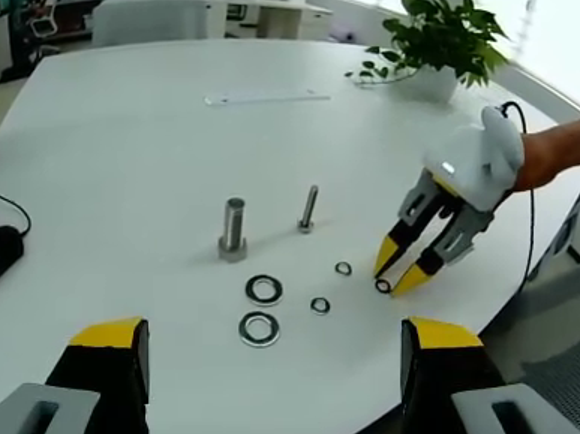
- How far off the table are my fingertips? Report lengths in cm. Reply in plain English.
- To bring its tips level with the table, the hand must descend 14.9 cm.
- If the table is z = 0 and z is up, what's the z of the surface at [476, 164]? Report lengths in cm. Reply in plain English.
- Measured up from the table, the surface at [476, 164] is at 17.5 cm.
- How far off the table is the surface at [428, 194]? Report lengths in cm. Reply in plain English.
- The surface at [428, 194] is 10.5 cm above the table.
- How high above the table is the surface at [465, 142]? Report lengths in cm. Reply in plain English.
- The surface at [465, 142] is 18.4 cm above the table.
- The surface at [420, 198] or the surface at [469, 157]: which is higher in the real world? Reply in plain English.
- The one that's higher is the surface at [469, 157].
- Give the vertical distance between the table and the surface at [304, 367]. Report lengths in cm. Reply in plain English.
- The surface at [304, 367] is 0.0 cm above the table.
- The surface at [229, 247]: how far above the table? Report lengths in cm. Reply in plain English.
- The surface at [229, 247] is 1.7 cm above the table.
